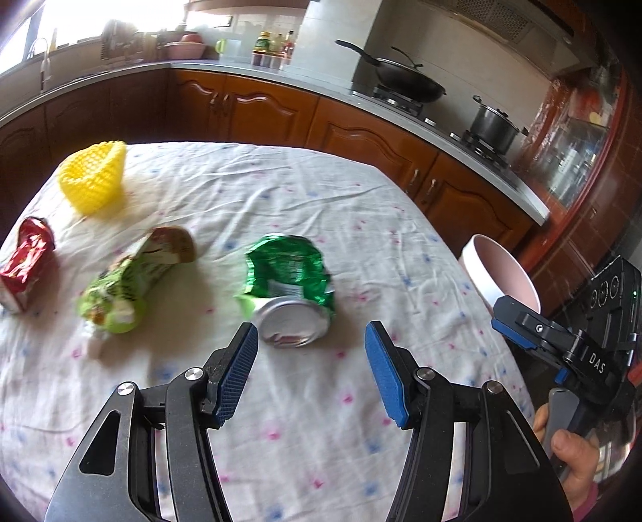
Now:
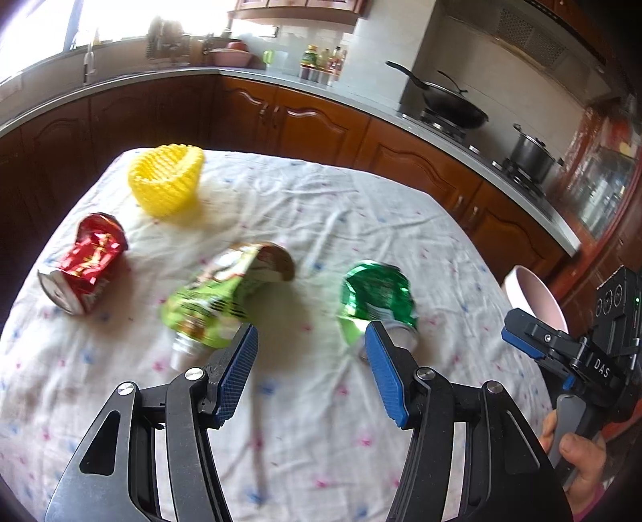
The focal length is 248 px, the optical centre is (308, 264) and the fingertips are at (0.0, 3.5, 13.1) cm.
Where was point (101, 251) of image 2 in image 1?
[32, 252]
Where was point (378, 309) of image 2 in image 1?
[285, 286]
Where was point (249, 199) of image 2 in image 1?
[171, 186]
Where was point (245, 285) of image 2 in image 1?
[148, 270]
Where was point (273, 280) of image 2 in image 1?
[173, 262]
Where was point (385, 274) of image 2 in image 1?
[293, 247]
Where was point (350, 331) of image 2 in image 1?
[248, 310]
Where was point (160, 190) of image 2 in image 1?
[82, 188]
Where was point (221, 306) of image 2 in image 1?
[114, 290]
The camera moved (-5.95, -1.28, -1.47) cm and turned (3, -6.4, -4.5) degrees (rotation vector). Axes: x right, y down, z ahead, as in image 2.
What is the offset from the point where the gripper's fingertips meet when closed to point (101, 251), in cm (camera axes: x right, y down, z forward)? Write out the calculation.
Match in image 1: (32, 252)
Lens distortion: too large to triangulate
Depth ≈ 16.2 cm
Right of the camera ≈ -18.4 cm
Down from the camera ≈ -1.1 cm
Offset = (right, down, depth) − fingertips = (-18.4, -1.1, 16.2) − (0.0, 3.5, 13.1) = (-18.4, -4.6, 3.1) cm
If I closed now, would that point be between the fingertips? no
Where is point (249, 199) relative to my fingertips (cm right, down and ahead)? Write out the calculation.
Match in image 1: (171, 186)
Lens distortion: too large to triangulate
Depth ≈ 31.2 cm
Right of the camera ≈ -7.8 cm
Down from the camera ≈ -8.5 cm
Offset = (right, down, depth) − fingertips = (-7.8, -8.5, 31.2) − (0.0, 3.5, 13.1) = (-7.8, -12.0, 18.1) cm
If I closed now, would that point be between the fingertips? no
